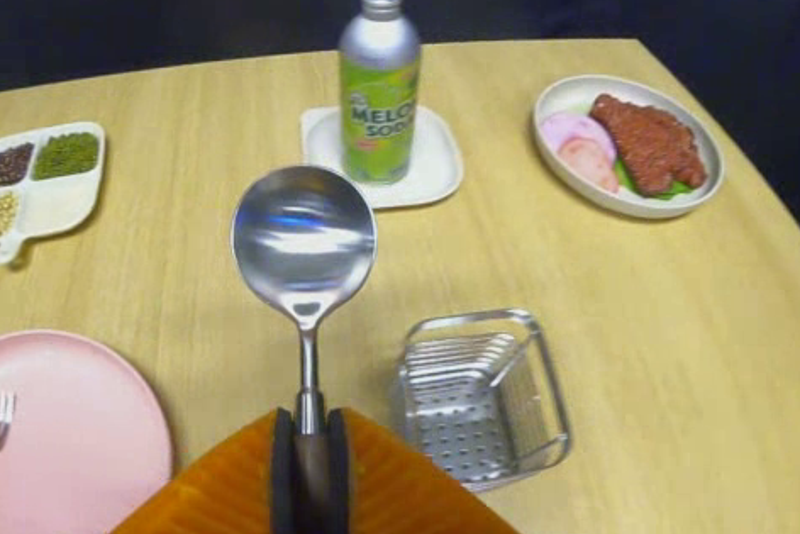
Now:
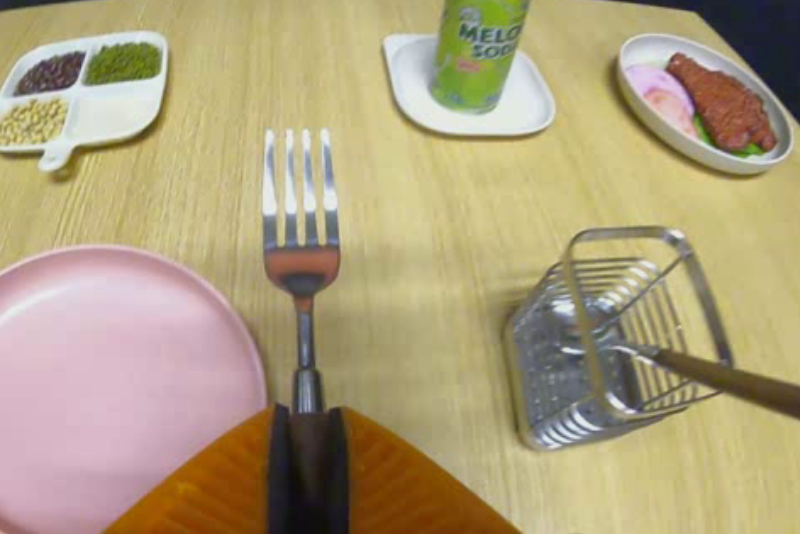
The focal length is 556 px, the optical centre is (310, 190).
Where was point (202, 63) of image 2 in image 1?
[137, 148]
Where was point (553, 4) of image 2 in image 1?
[480, 51]
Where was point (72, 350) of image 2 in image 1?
[26, 418]
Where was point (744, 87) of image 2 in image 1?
[675, 121]
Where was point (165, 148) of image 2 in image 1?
[102, 236]
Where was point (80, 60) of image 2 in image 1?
[29, 152]
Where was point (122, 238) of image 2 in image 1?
[65, 319]
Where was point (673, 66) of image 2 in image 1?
[597, 110]
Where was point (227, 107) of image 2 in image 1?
[157, 192]
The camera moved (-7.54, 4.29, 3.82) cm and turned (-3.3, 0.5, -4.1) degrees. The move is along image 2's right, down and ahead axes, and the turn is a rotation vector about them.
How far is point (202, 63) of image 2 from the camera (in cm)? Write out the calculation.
In image 1: (137, 148)
Lens distortion: too large to triangulate
Estimated depth: about 50.8 cm
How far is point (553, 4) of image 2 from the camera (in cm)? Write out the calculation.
In image 1: (480, 51)
Lens distortion: too large to triangulate
Estimated depth: about 58.4 cm
